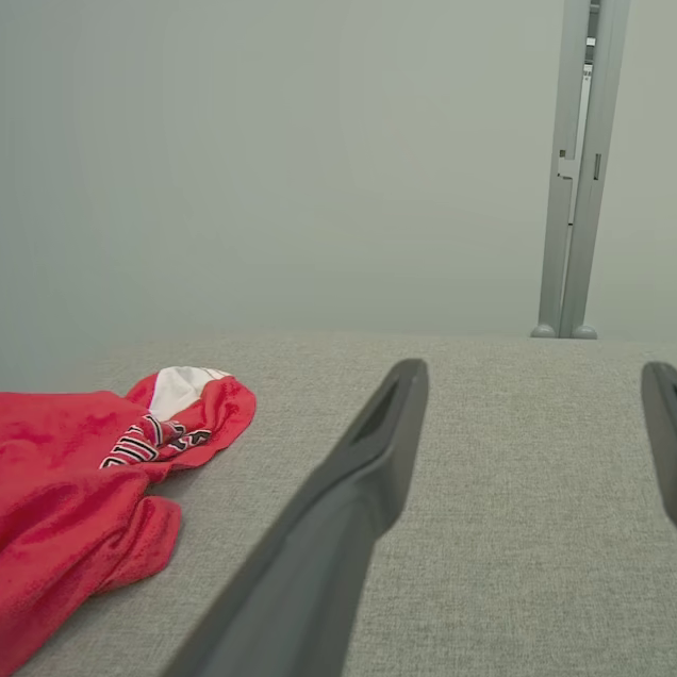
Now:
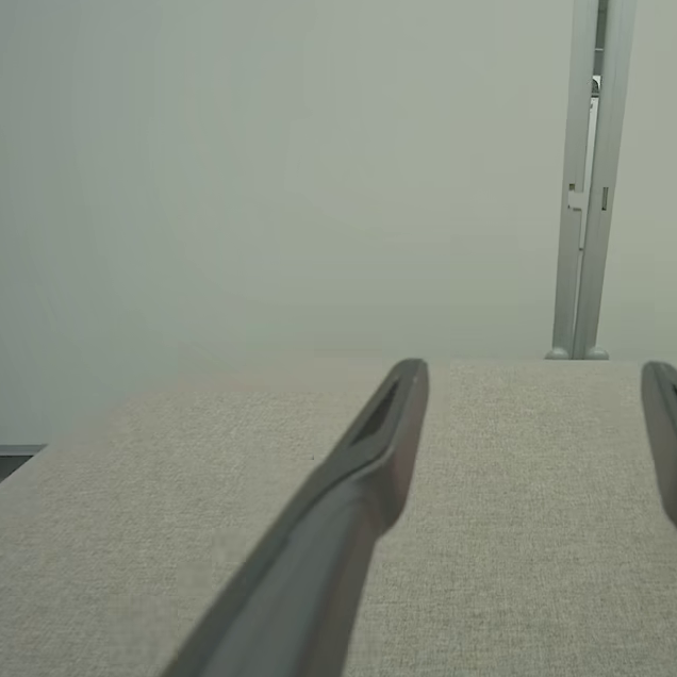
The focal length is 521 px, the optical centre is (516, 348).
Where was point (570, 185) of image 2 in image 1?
[559, 152]
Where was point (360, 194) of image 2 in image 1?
[336, 158]
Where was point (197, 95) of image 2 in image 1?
[161, 46]
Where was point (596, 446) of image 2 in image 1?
[572, 434]
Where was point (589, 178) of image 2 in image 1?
[580, 147]
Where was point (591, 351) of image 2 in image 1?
[578, 329]
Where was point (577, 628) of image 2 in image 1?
[537, 643]
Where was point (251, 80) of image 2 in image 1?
[219, 30]
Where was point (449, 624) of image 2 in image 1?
[392, 635]
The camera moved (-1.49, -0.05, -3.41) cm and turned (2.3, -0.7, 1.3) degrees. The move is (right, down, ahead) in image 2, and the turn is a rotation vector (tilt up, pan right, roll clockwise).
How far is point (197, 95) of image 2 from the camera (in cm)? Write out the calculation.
Same point in image 1: (161, 46)
Lens distortion: too large to triangulate
Estimated depth ≈ 67.5 cm
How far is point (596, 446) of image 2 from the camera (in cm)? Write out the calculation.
Same point in image 1: (572, 434)
Lens distortion: small
Without the rotation = (572, 434) rotated by (-2.3, 0.7, -1.3) degrees = (581, 454)
Shift in x = 581 − 596 = -15 px
Pixels from centre = 581 − 516 = 65 px
Depth = (focal length × move right − pixels from centre × move ahead) / shift = (521 × (-1.49) − 65 × (-3.41)) / (-15) = (-776.29 − (-221.65)) / (-15) = -554.64 / (-15) = 37.0 cm
